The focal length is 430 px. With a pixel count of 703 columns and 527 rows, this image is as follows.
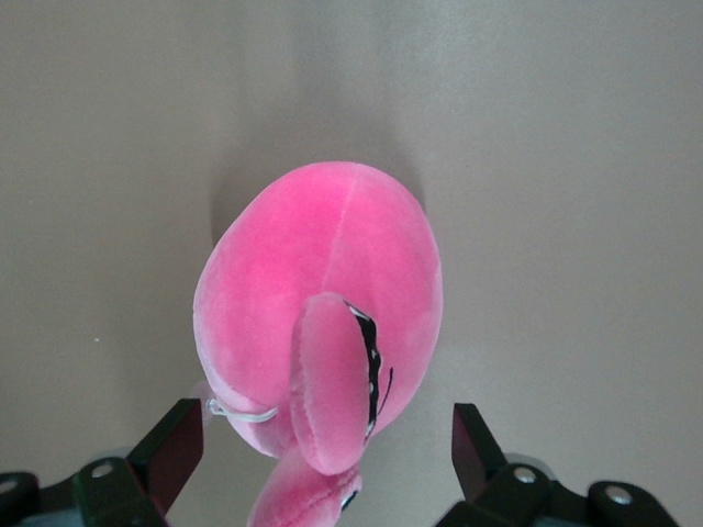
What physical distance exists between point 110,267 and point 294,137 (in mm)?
179

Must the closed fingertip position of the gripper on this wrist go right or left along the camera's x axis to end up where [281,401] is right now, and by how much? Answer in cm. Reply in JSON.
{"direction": "left", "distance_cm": 2.1}

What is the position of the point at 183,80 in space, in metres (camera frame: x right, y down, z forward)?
(-0.115, -0.126, 0.284)

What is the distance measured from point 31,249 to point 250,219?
241 mm

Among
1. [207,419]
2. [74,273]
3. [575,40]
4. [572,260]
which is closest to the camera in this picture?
[575,40]

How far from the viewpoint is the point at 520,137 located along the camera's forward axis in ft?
0.894

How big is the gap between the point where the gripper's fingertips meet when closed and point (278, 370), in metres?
0.033

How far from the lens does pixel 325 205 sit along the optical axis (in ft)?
0.659

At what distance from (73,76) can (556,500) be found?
14.23 inches

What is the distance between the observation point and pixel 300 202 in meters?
0.203

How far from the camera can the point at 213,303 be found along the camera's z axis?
202mm

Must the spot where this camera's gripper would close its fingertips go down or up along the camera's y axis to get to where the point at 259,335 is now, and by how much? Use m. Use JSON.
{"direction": "up", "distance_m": 0.033}

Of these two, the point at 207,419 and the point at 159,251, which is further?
the point at 207,419

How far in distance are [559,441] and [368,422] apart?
25.2cm

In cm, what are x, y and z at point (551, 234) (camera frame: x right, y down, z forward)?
(13.4, -2.3, 28.7)

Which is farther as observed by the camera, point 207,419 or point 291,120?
point 207,419

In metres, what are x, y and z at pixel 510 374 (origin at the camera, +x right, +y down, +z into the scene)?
(0.117, 0.081, 0.320)

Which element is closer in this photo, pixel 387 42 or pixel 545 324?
pixel 387 42

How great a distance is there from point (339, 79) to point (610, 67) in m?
0.165

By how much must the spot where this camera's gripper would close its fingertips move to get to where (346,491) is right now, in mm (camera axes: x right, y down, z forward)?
(7, 28, 6)

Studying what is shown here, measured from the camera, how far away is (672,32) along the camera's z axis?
24.7cm

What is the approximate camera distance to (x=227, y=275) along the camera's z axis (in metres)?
0.199

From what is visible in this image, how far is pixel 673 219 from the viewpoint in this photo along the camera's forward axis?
0.276 meters

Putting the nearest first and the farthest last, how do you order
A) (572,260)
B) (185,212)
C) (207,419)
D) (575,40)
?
(575,40)
(572,260)
(185,212)
(207,419)

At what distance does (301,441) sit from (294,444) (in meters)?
0.043

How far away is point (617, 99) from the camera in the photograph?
0.853 ft

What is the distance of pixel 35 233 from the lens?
1.079 feet
